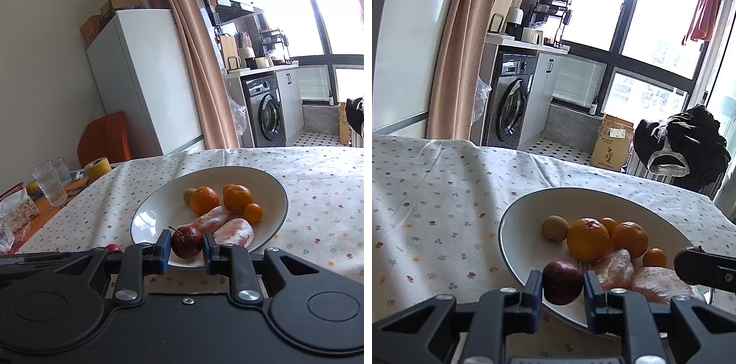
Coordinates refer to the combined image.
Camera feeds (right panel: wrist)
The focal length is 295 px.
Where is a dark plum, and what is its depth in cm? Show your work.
Pixel: (563, 281)
Endpoints: (561, 306), (564, 261)
Apparent size = sqrt((564 - 561)^2 + (306 - 261)^2) = 45 px
Real size ≈ 2.1 cm
Depth = focal length * real size / apparent size = 295 * 2.1 / 45 = 13.8 cm
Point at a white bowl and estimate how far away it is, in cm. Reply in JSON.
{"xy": [516, 221], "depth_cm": 27.2}
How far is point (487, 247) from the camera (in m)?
0.274
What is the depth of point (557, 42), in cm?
245.0
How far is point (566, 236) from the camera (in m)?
0.287
